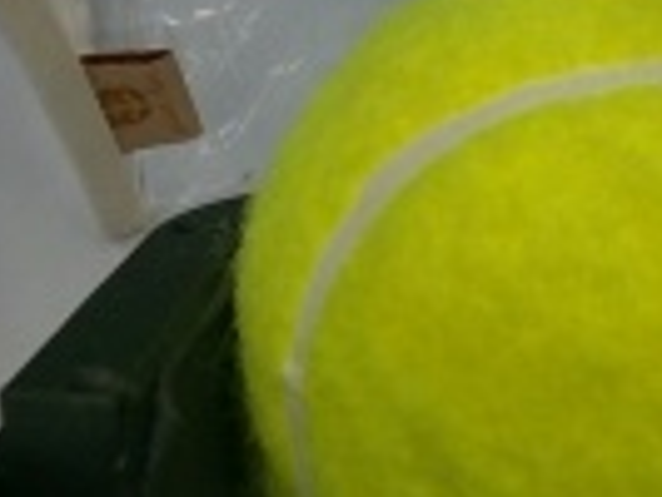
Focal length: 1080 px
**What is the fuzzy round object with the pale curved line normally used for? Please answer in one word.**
Tennis

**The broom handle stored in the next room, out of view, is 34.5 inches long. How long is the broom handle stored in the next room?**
The broom handle is 34.5 inches long.

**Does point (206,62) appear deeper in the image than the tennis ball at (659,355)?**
yes

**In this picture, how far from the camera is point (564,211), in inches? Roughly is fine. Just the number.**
3

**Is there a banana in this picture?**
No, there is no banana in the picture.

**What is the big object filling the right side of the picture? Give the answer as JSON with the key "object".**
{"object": "tennis ball"}

